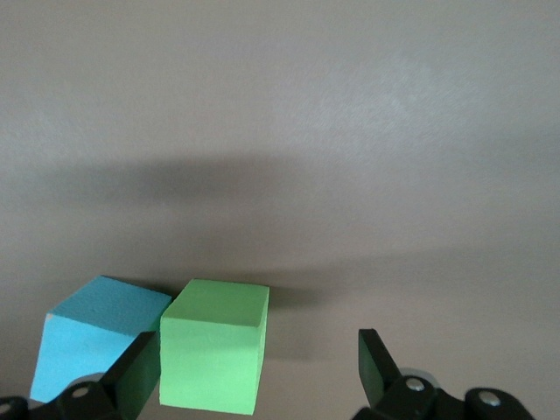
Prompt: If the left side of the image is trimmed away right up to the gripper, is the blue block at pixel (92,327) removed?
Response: yes

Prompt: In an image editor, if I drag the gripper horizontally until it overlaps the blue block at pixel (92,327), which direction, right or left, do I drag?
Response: left

